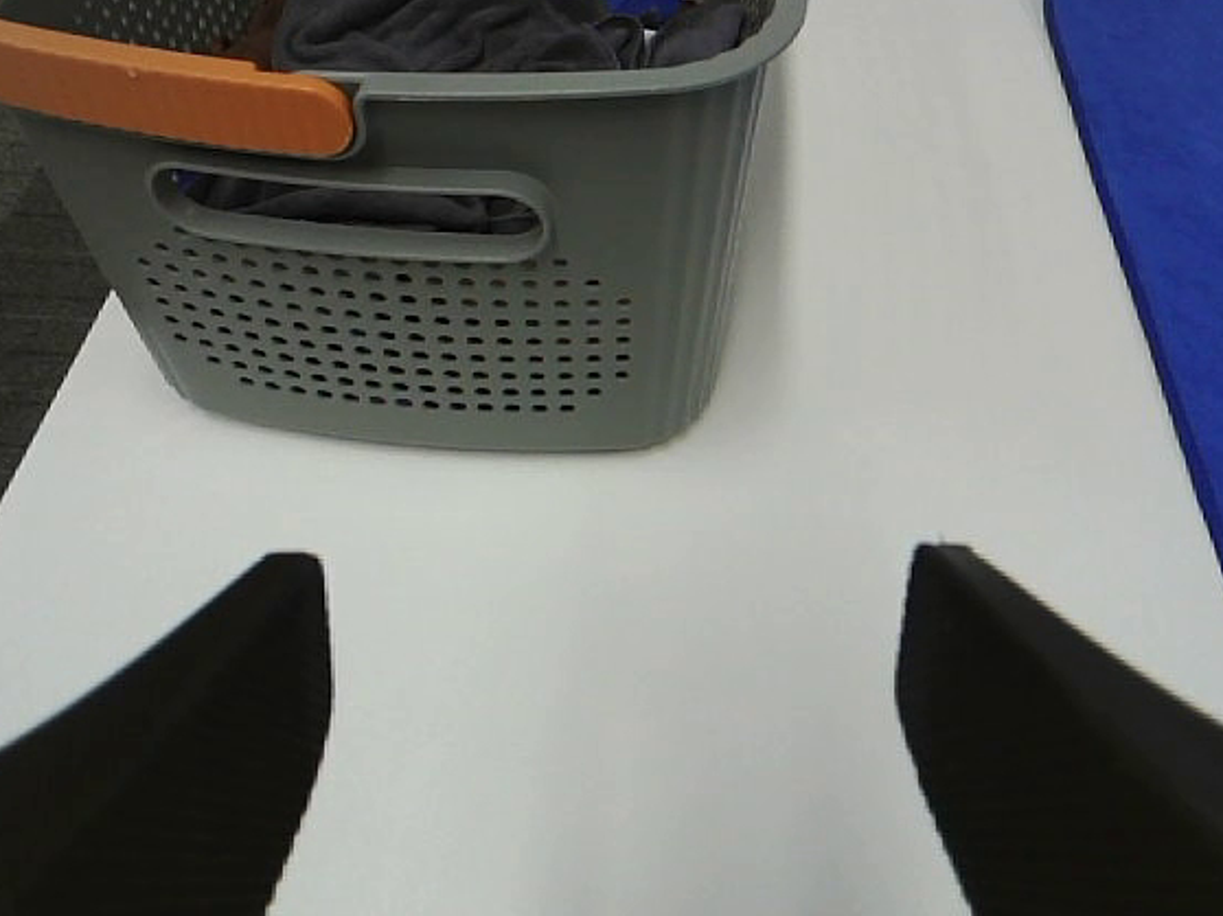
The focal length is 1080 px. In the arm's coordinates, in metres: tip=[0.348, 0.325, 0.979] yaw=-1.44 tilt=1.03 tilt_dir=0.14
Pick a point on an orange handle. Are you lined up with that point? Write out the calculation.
Orange handle: pixel (112, 51)
Spot straight below the gripper: below the image
Gap right in the image ≈ -0.130 m
Gap up in the image ≈ 0.189 m
Image right, in the arm's axes = (cos(yaw), sin(yaw)) = (cos(-1.44), sin(-1.44)) = (0.130, -0.991)
Image up, in the arm's axes = (-sin(yaw), cos(yaw)) = (0.991, 0.130)
Move = gap right × image right + gap up × image up = -0.130 × (0.130, -0.991) + 0.189 × (0.991, 0.130) = (0.170, 0.153) m
Target = tip + move = (0.348, 0.325) + (0.170, 0.153) = (0.518, 0.478) m
Length of the move = √(0.170² + 0.153²) = 0.229 m
Lined up (within 0.02 m)? 0.229 ≥ 0.02, so no
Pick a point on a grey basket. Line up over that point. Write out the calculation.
Grey basket: pixel (463, 259)
Spot straight below the gripper: below the image
Gap right in the image ≈ -0.043 m
Gap up in the image ≈ 0.174 m
Image right, in the arm's axes = (cos(yaw), sin(yaw)) = (cos(-1.44), sin(-1.44)) = (0.130, -0.991)
Image up, in the arm's axes = (-sin(yaw), cos(yaw)) = (0.991, 0.130)
Move = gap right × image right + gap up × image up = -0.043 × (0.130, -0.991) + 0.174 × (0.991, 0.130) = (0.167, 0.065) m
Target = tip + move = (0.348, 0.325) + (0.167, 0.065) = (0.515, 0.390) m
Length of the move = √(0.167² + 0.065²) = 0.179 m
Already lined up (within 0.02 m)? 0.179 ≥ 0.02, so no
